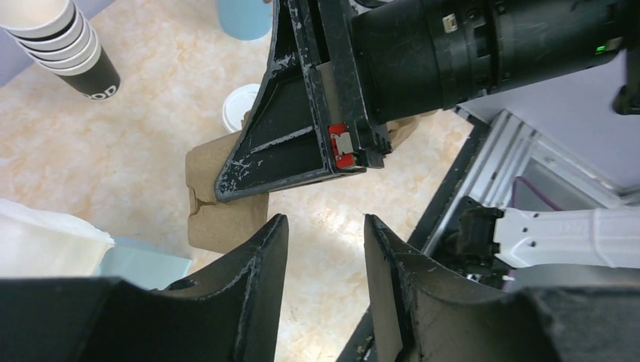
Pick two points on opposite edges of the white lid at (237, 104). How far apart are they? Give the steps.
Actual size ≈ 7.2 cm
Edge pixels: (226, 128), (248, 85)
Size in the image = √((248 − 226)² + (128 − 85)²) = 48 px
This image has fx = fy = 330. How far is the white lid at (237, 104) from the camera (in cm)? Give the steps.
Distance from the camera = focal length × actual size / size in the image = 330 × 7.2 / 48 = 49.5 cm
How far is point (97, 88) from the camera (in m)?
0.520
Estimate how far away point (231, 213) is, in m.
0.199
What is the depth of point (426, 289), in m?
0.067
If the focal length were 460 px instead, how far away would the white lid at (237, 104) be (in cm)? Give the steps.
Distance from the camera = focal length × actual size / size in the image = 460 × 7.2 / 48 = 69.0 cm
